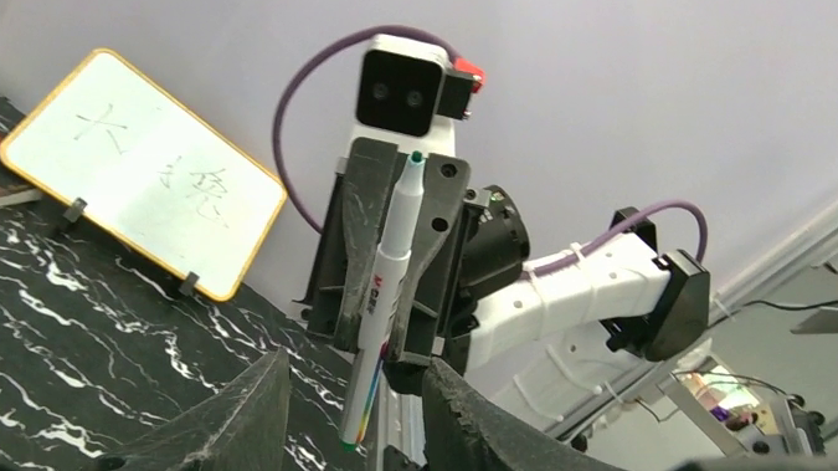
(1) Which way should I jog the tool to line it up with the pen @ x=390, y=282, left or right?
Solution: right
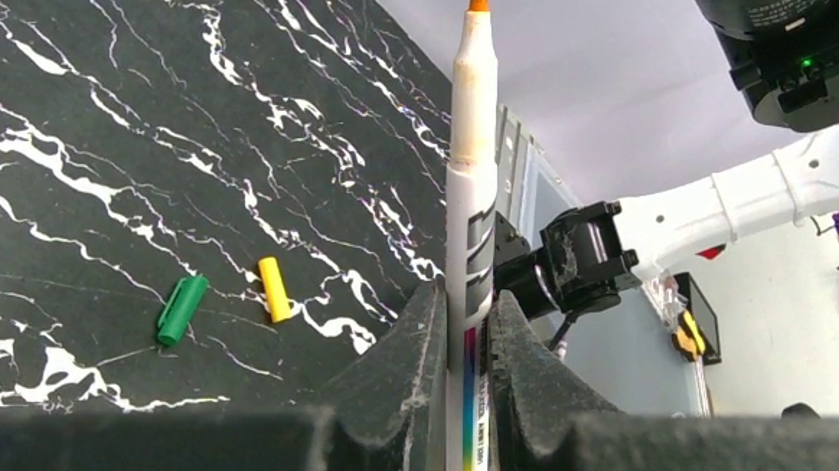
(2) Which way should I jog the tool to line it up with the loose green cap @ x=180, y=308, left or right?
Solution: left
